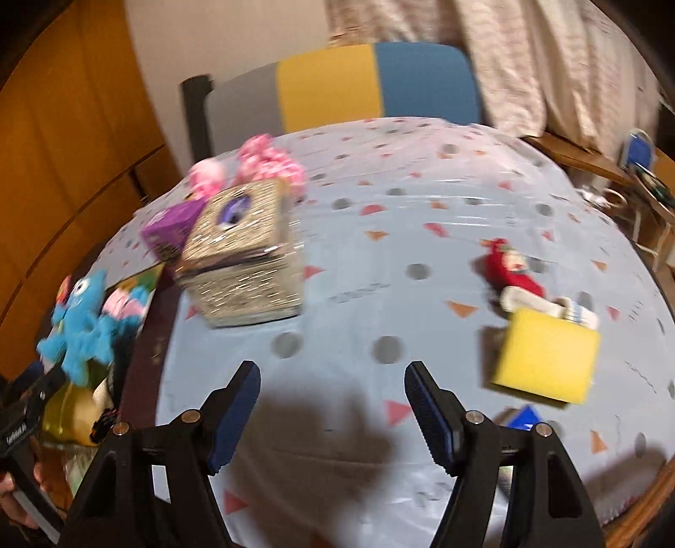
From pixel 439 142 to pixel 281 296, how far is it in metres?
0.50

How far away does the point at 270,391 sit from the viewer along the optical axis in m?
0.23

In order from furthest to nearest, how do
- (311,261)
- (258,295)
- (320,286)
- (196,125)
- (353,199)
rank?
(196,125)
(353,199)
(311,261)
(320,286)
(258,295)

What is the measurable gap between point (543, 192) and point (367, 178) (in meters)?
0.36

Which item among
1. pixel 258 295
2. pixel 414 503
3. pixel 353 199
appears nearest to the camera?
pixel 414 503

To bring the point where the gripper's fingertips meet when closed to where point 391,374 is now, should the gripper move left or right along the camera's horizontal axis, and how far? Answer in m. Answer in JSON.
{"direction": "right", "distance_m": 0.052}

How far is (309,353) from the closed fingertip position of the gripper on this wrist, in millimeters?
124

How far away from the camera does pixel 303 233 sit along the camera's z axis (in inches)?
15.10

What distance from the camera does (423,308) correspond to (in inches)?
10.36

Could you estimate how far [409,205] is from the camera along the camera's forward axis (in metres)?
0.39

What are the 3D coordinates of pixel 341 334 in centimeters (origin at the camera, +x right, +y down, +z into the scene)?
(1.0, 4.0, 25.9)

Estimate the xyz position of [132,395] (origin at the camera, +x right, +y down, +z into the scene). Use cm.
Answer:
(-19.9, 10.1, 18.7)

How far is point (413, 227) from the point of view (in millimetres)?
354

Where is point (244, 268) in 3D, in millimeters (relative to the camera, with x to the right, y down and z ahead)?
(-77, -23, 220)

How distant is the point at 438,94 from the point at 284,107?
56.7 centimetres

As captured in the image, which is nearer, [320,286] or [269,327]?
[269,327]

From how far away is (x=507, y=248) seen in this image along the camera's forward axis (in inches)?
9.54

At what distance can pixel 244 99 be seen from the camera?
78.6cm

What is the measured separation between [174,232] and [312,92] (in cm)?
79.3

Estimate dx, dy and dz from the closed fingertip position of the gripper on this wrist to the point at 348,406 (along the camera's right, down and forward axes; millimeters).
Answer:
(13, 60, 77)

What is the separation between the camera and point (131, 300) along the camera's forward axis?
0.32 metres

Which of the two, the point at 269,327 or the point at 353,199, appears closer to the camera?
the point at 269,327

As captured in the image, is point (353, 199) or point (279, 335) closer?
point (279, 335)

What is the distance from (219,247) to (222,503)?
0.766ft

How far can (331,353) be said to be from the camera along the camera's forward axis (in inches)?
9.67

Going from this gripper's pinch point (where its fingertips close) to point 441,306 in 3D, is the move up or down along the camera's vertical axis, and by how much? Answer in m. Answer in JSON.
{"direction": "up", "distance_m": 0.024}

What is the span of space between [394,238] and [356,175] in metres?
0.23
